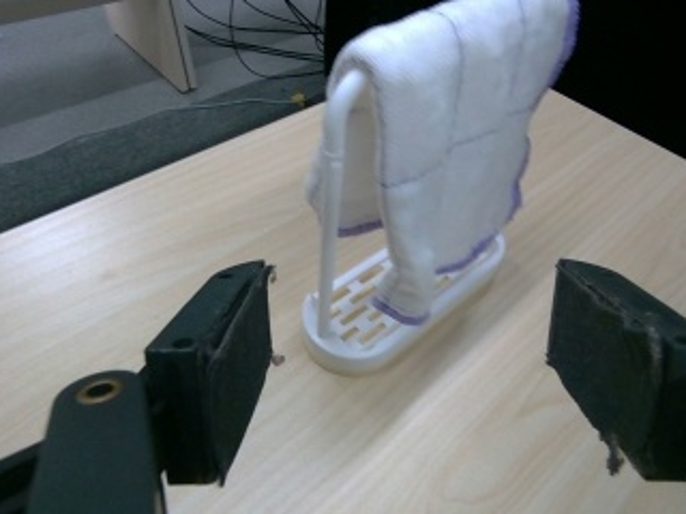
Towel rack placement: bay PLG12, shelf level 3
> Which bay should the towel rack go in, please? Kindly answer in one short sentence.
The towel rack should go in bay PLG12.
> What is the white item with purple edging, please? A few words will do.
A cloth or towel
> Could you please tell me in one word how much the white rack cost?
Unknown
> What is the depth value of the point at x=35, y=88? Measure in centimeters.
About 159.1 cm.
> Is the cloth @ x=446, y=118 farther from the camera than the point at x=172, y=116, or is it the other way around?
The point at x=172, y=116.
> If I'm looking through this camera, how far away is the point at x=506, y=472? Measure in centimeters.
About 25.6 cm.
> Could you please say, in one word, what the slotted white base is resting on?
Table
